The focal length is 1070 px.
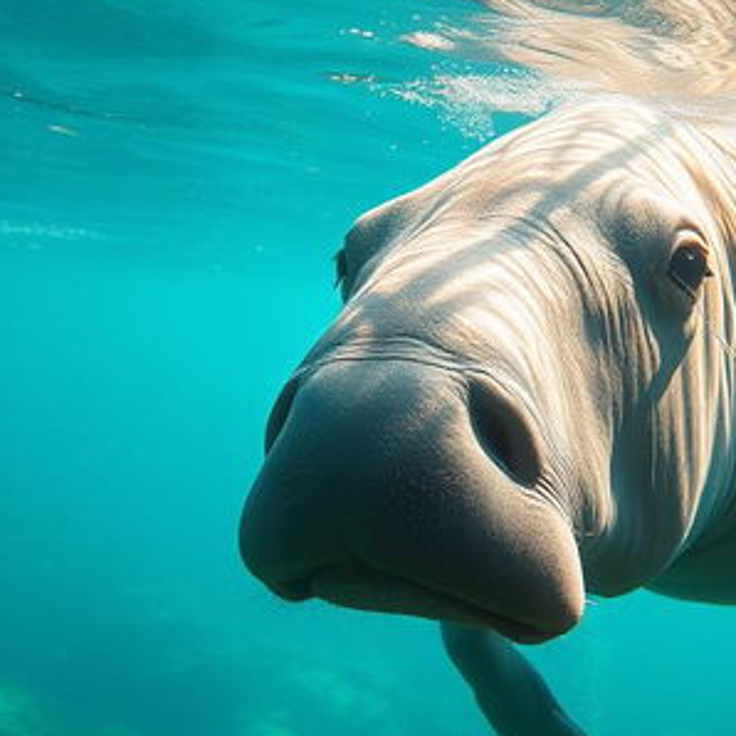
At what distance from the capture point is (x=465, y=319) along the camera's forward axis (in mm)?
1832

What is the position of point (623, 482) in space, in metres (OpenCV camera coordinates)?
(0.56, 0.25, 2.28)

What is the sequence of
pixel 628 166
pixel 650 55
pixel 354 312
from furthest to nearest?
pixel 650 55 → pixel 628 166 → pixel 354 312

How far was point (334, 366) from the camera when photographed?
1.72m

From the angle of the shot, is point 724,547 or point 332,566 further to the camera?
point 724,547

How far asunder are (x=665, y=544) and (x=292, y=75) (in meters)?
14.8

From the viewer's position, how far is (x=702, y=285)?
103 inches

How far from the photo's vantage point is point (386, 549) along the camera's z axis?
61.2 inches

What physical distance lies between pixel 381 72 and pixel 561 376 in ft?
46.6

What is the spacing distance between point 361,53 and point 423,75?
3.30 ft

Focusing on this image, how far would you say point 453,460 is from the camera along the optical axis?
1568mm

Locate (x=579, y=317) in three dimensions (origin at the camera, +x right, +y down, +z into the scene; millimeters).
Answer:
(437, -102, 2200)

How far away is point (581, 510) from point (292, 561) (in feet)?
1.97

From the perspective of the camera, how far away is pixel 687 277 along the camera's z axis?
8.39 ft

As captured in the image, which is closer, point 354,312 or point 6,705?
point 354,312

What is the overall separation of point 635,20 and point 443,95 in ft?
15.0

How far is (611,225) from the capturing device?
2492mm

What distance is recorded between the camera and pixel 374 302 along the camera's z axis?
194cm

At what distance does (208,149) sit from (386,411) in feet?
69.9

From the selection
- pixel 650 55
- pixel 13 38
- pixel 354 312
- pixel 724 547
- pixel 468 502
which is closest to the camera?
pixel 468 502

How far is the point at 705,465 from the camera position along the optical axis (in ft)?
8.72

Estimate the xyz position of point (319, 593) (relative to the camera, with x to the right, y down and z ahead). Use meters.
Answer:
(-0.08, 0.38, 1.81)

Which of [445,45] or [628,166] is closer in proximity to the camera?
[628,166]
